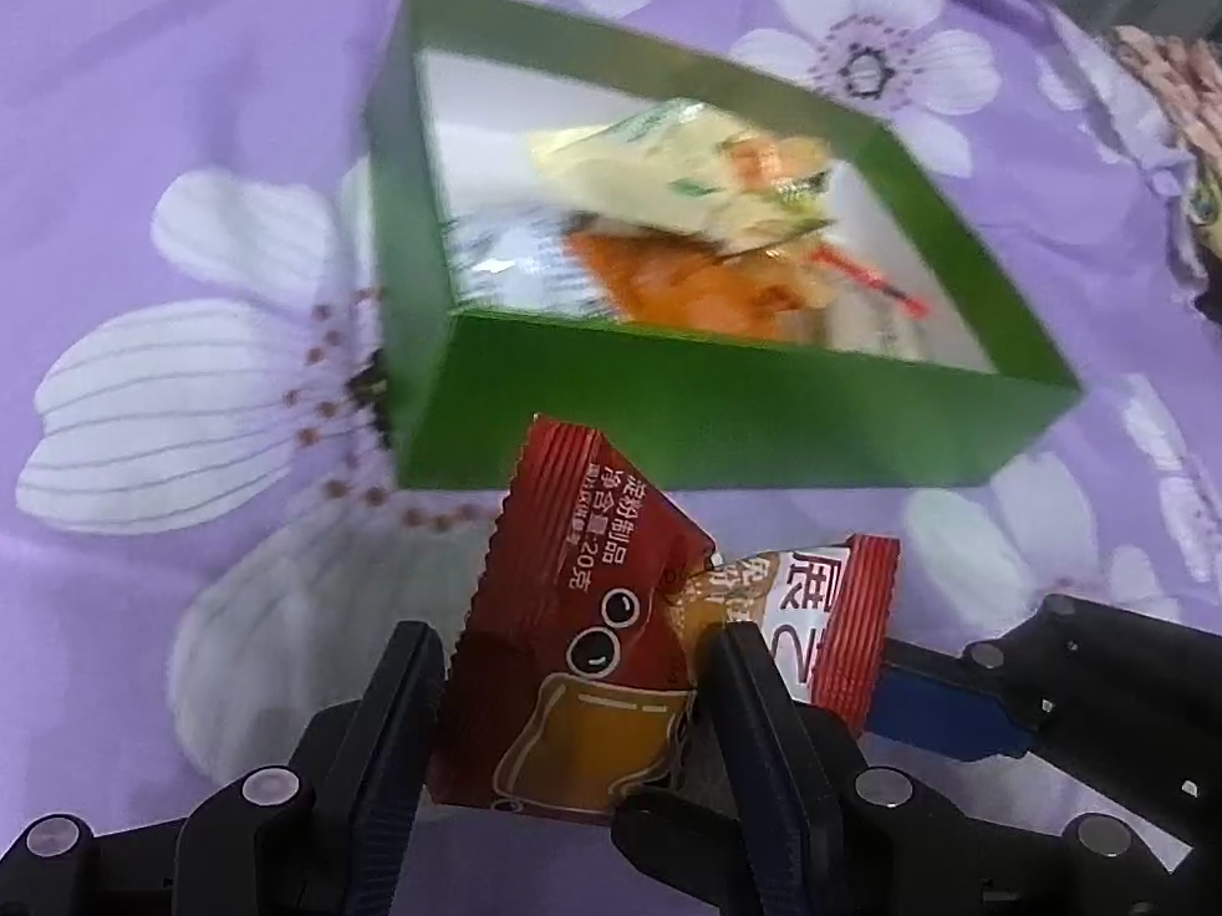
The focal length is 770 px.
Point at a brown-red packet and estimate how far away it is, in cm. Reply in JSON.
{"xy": [570, 680], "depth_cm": 10.2}
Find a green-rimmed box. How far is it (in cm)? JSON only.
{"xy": [479, 72], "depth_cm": 30.3}
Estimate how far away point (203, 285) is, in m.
0.214
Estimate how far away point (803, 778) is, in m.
0.078
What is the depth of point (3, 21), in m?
0.243
